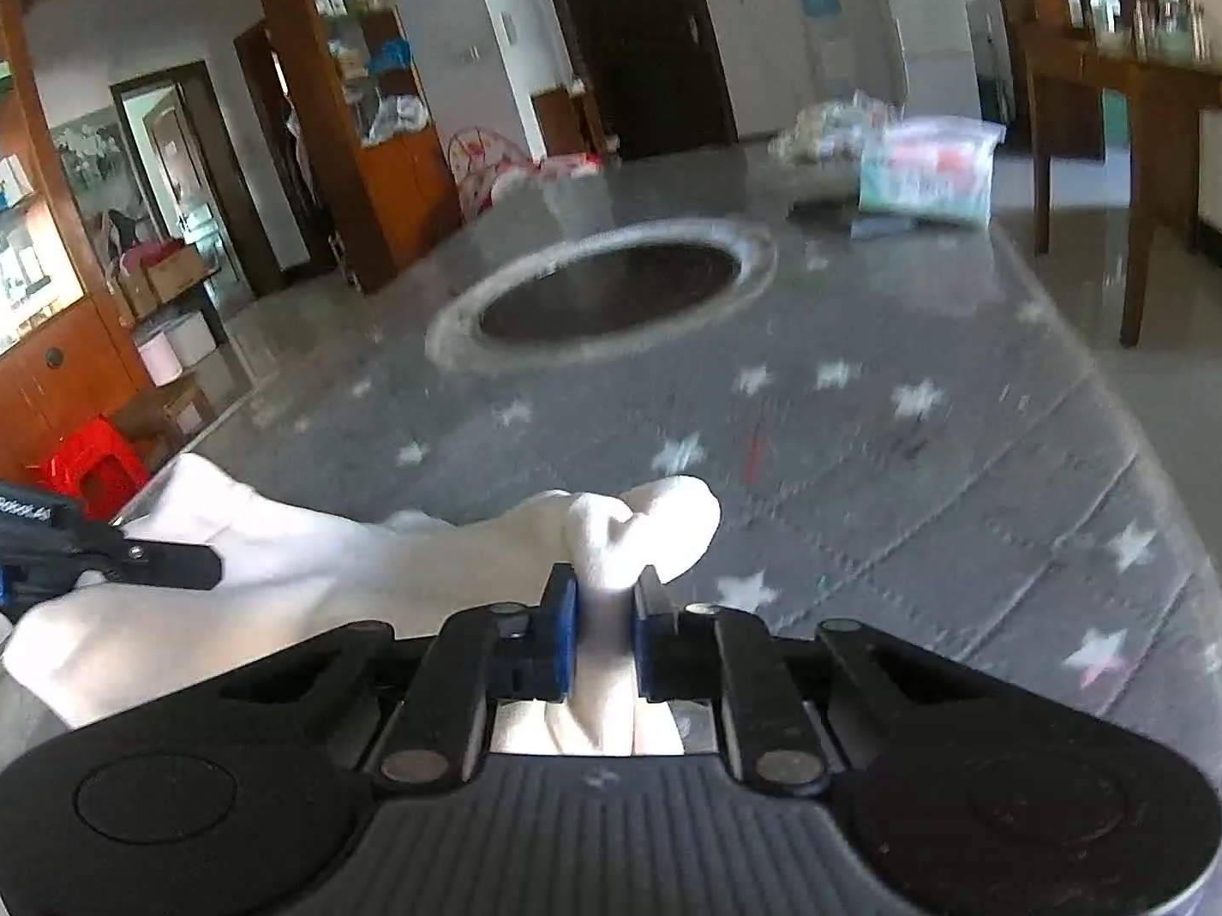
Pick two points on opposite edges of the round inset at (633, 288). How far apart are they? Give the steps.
Actual size ≈ 30.8 cm
Edges: (426, 340), (775, 253)
Apparent size = √((775 - 426)² + (340 - 253)²) = 360 px
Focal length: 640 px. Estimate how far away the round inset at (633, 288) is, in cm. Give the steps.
Depth = focal length × actual size / apparent size = 640 × 30.8 / 360 = 54.8 cm
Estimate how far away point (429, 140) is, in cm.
352.4
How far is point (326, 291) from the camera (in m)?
3.884
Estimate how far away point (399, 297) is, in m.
0.687
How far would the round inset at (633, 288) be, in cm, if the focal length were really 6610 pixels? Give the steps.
Depth = focal length × actual size / apparent size = 6610 × 30.8 / 360 = 565.5 cm
